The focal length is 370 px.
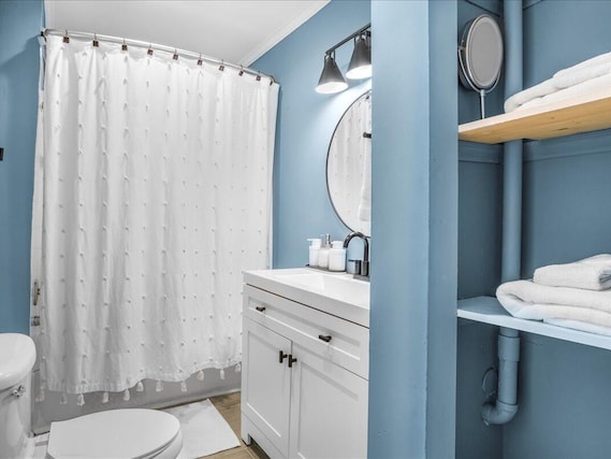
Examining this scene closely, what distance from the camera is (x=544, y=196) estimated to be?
1155 mm

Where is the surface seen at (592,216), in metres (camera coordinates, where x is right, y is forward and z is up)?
(0.78, 1.05, 0.04)

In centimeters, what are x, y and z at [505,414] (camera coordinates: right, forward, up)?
(60, 115, -56)

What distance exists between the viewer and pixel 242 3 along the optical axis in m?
2.23

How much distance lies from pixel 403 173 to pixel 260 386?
51.8 inches

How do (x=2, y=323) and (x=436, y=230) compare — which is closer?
(x=436, y=230)

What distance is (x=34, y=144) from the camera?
1.87m

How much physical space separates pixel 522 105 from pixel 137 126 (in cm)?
193

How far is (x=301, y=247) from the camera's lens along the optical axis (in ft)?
8.01

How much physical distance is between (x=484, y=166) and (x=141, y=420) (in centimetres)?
150

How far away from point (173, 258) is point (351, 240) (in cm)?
107

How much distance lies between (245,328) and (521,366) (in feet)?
4.20

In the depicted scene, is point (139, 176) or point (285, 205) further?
point (285, 205)

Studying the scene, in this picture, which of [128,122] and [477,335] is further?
[128,122]

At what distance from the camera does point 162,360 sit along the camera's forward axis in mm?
2210

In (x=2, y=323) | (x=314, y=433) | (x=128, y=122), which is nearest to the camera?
(x=314, y=433)

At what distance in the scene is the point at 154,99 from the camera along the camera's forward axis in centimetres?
217

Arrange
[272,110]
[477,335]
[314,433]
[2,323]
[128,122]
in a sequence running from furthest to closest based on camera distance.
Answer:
1. [272,110]
2. [128,122]
3. [2,323]
4. [314,433]
5. [477,335]

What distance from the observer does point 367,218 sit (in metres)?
1.94

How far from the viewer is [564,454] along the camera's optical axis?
3.64ft

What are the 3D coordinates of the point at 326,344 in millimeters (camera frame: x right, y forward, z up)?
(79, 1396, -428)

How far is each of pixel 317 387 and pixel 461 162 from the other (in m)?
0.97

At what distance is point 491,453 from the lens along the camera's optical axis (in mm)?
1237
